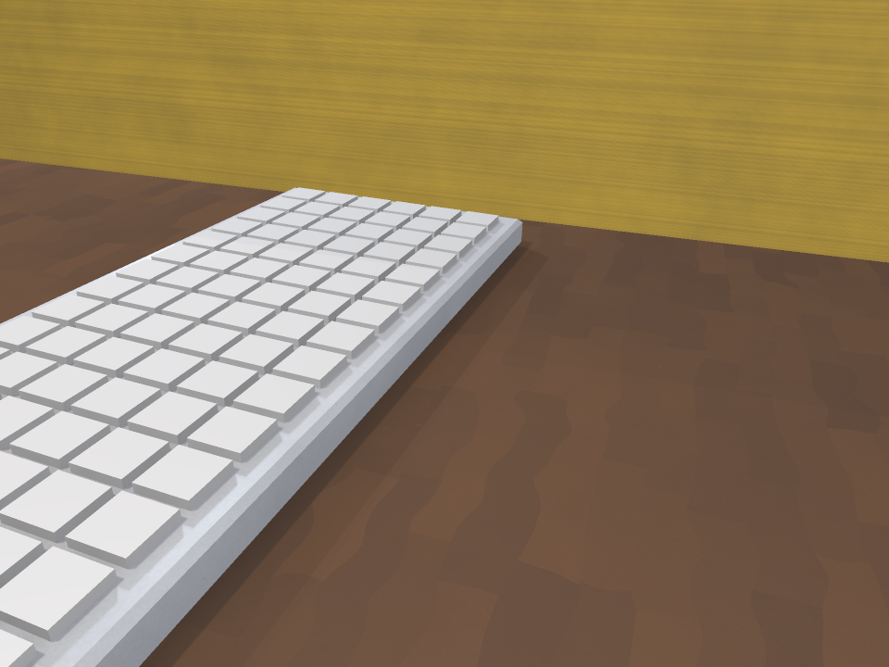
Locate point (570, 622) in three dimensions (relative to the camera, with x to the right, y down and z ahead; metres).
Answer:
(0.027, 0.061, 0.154)

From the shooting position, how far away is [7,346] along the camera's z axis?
22.5 cm

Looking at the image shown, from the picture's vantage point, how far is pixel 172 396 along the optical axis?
0.652 feet

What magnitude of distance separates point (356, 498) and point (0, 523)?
80 millimetres

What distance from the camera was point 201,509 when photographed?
163mm

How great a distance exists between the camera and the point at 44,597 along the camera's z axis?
0.445 ft

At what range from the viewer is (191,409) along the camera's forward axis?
193mm

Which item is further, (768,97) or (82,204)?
(768,97)

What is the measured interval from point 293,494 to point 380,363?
0.054 metres

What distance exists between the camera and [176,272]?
0.276 metres

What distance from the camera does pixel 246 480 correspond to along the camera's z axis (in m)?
0.172

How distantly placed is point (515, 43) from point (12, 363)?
19.13 inches

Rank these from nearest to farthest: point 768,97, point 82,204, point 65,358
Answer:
1. point 65,358
2. point 82,204
3. point 768,97

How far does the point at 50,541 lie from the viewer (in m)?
0.153

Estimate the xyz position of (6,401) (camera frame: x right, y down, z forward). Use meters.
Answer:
(-0.118, 0.018, 0.194)

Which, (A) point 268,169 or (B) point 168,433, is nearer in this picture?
(B) point 168,433

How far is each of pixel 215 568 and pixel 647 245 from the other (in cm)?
27.4
